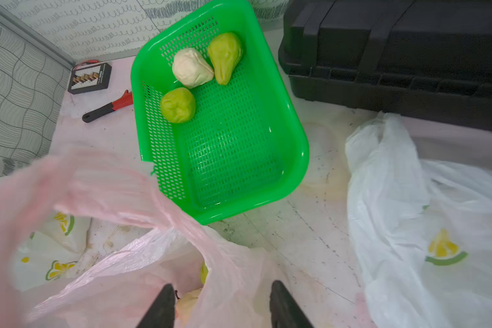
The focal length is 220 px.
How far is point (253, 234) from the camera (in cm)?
38.6
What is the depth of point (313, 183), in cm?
36.8
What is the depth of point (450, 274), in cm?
28.0
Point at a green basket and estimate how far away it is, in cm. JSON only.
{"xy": [230, 160], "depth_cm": 42.9}
